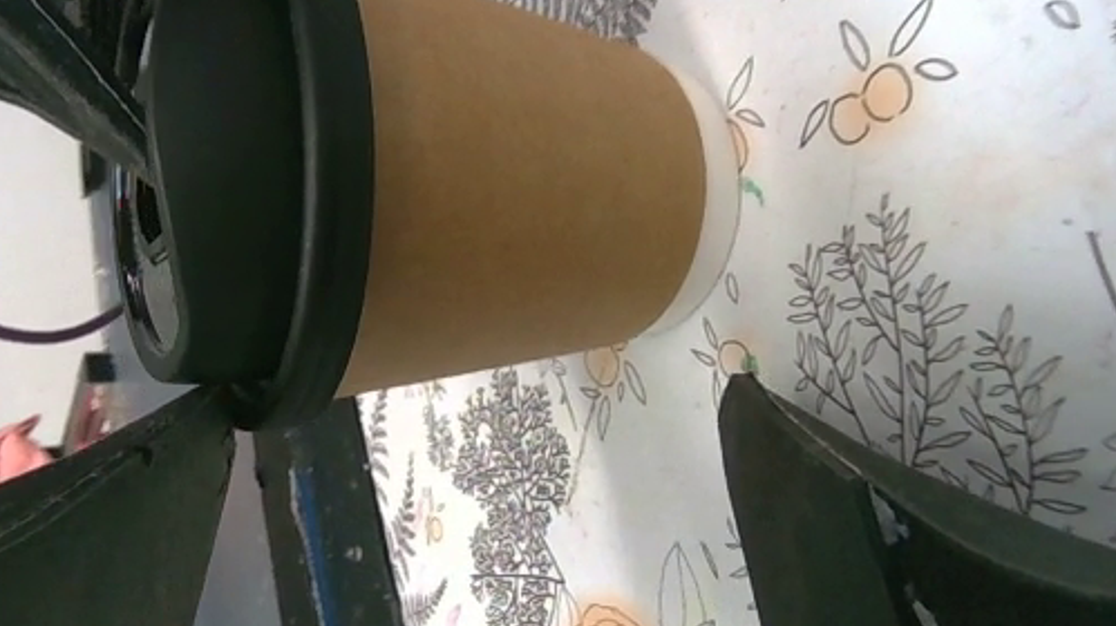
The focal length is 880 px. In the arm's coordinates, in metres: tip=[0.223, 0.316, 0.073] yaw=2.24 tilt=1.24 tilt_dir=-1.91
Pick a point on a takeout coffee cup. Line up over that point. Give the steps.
Takeout coffee cup: at (423, 179)
Where the gripper would land: (478, 402)
Gap right in the picture ≈ 0.017 m (measured parallel to the ground, though from here the point appears left of the landing spot)
Gap up in the picture ≈ 0.033 m
Picture right, in the arm's axes = (cos(yaw), sin(yaw)) = (cos(2.24), sin(2.24)) = (-0.620, 0.784)
Picture up, in the arm's axes = (-sin(yaw), cos(yaw)) = (-0.784, -0.620)
Move = gap right · picture right + gap up · picture up = 0.017 · (-0.620, 0.784) + 0.033 · (-0.784, -0.620) = (-0.036, -0.007) m
Goal = tip + move = (0.223, 0.316) + (-0.036, -0.007) = (0.187, 0.309) m
Distance to move = √((-0.036)² + (-0.007)²) = 0.037 m
Lined up before the move (within 0.02 m)? 0.037 ≥ 0.02, so no
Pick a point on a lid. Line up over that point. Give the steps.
Lid: at (244, 247)
Where the gripper would land: (478, 402)
Gap right in the picture ≈ 0.009 m (measured parallel to the ground, though from here the point appears left of the landing spot)
Gap up in the picture ≈ 0.023 m
Picture right, in the arm's axes = (cos(yaw), sin(yaw)) = (cos(2.24), sin(2.24)) = (-0.620, 0.784)
Picture up, in the arm's axes = (-sin(yaw), cos(yaw)) = (-0.784, -0.620)
Move = gap right · picture right + gap up · picture up = 0.009 · (-0.620, 0.784) + 0.023 · (-0.784, -0.620) = (-0.024, -0.007) m
Goal = tip + move = (0.223, 0.316) + (-0.024, -0.007) = (0.199, 0.309) m
Distance to move = √((-0.024)² + (-0.007)²) = 0.025 m
Lined up before the move (within 0.02 m)? 0.025 ≥ 0.02, so no
